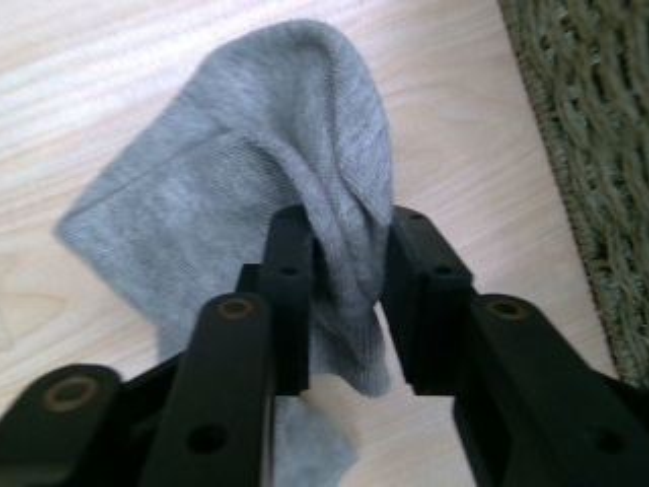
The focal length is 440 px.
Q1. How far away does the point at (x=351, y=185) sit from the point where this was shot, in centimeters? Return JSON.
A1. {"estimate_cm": 10.3}

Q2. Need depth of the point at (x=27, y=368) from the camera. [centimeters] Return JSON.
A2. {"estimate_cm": 15.7}

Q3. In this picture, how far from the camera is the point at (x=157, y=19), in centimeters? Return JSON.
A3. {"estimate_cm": 15.2}

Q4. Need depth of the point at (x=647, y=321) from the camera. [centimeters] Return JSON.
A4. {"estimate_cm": 14.6}

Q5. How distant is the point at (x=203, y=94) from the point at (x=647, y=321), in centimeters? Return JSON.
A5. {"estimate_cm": 16.5}

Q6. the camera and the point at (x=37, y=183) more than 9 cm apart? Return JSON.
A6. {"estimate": true}

